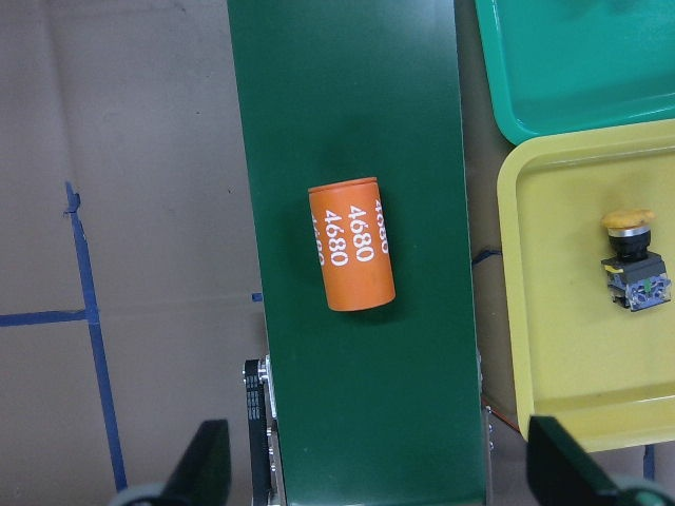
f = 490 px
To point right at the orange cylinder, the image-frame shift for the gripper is up.
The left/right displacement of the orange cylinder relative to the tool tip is 0.7 cm left.
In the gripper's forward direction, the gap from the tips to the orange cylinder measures 15.1 cm.
